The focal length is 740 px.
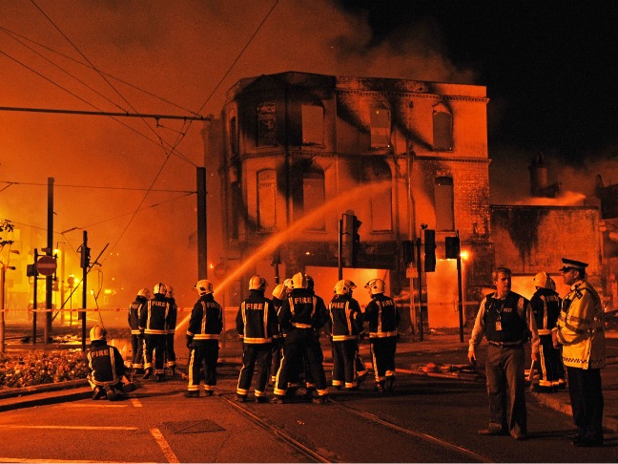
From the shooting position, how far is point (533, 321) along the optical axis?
27.7ft

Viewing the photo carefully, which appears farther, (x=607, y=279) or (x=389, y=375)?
(x=607, y=279)

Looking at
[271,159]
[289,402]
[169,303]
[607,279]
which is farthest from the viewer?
[607,279]

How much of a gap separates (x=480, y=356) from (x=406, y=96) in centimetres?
2037

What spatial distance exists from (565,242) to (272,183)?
16.2 m

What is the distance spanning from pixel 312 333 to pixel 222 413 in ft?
6.73

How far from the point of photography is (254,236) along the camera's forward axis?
117 feet

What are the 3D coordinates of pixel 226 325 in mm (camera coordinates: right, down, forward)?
(-3856, 4345, 34579)

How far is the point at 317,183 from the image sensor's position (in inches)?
1431

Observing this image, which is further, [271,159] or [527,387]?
[271,159]

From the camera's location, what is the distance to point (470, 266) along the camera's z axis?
37.5 metres

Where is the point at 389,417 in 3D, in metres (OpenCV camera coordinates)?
(1.05, 2.41, 9.61)

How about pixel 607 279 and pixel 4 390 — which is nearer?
pixel 4 390

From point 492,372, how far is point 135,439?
13.5 ft

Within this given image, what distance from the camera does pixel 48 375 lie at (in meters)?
13.2

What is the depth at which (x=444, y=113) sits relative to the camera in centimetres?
3847

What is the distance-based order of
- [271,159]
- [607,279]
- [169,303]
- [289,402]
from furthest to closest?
1. [607,279]
2. [271,159]
3. [169,303]
4. [289,402]

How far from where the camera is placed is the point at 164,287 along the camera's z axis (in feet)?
50.6

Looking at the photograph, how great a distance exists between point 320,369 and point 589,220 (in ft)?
108

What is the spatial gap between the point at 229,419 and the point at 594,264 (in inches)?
1364

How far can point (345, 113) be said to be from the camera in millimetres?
36351

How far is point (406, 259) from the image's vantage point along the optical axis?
2680 cm

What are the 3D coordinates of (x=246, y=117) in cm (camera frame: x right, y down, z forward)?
(-305, -557, 3614)
